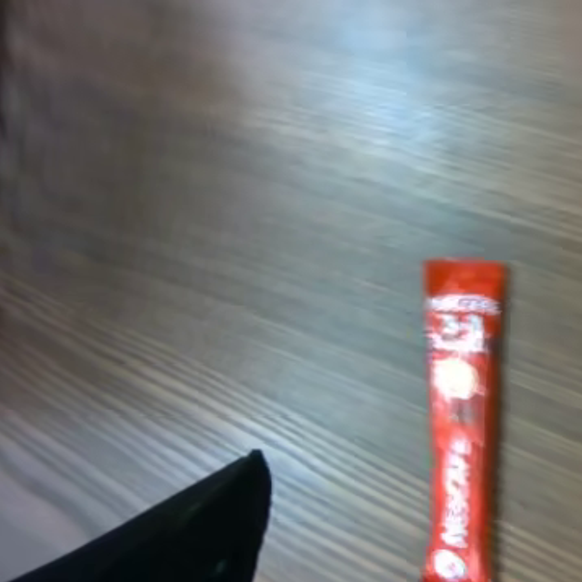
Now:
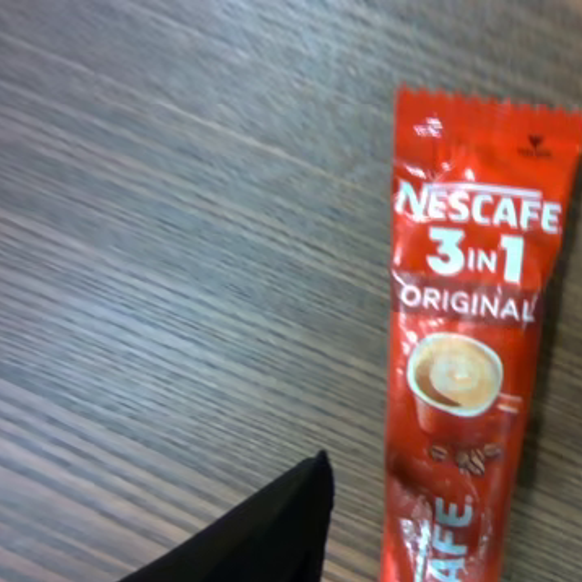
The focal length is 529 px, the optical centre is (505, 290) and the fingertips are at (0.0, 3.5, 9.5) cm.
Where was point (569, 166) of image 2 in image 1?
[497, 284]
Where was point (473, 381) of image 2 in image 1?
[465, 380]
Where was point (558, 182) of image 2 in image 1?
[493, 291]
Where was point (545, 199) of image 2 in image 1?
[488, 298]
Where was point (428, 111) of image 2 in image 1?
[437, 268]
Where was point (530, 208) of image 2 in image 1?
[483, 303]
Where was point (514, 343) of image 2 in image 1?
[482, 363]
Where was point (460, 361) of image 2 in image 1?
[459, 372]
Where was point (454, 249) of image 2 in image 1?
[452, 323]
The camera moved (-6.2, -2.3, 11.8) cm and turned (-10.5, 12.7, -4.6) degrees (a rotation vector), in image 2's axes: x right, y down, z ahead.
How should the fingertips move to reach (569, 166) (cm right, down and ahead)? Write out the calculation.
Match in image 1: (497, 284)
Lens distortion: small
With the camera's turn undone = (497, 284) rotated by (10.5, -12.7, 4.6) degrees = (380, 178)
Parallax in x = 380 − 569 = -189 px
Pixels from centre = 380 − 505 = -125 px
Depth = (focal length × move right − pixels from centre × move ahead) / parallax = (529 × (-6.2) − (-125) × 11.8) / (-189) = (-3279.8 − (-1475)) / (-189) = -1804.8 / (-189) = 9.5 cm
Right of the camera = (x − centre x) × depth / focal length = (569 − 505) × 9.5 / 529 = 1.1 cm
Down from the camera = (y − centre y) × depth / focal length = (166 − 290) × 9.5 / 529 = -2.2 cm
Offset = (right, down, depth) − fingertips = (1.1, -2.2, 9.5) − (0.0, 3.5, 9.5) = (1.1, -5.7, 0.0) cm
Between the fingers? no
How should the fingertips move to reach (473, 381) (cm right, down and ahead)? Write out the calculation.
Match in image 1: (465, 380)
Lens distortion: small
With the camera's turn undone = (465, 380) rotated by (10.5, -12.7, 4.6) degrees = (341, 275)
Parallax in x = 341 − 473 = -132 px
Pixels from centre = 341 − 505 = -164 px
Depth = (focal length × move right − pixels from centre × move ahead) / parallax = (529 × (-6.2) − (-164) × 11.8) / (-132) = (-3279.8 − (-1935.2)) / (-132) = -1344.6 / (-132) = 10.2 cm
Right of the camera = (x − centre x) × depth / focal length = (473 − 505) × 10.2 / 529 = -0.6 cm
Down from the camera = (y − centre y) × depth / focal length = (381 − 290) × 10.2 / 529 = 1.8 cm
Offset = (right, down, depth) − fingertips = (-0.6, 1.8, 10.2) − (0.0, 3.5, 9.5) = (-0.6, -1.7, 0.7) cm
Between the fingers? maybe
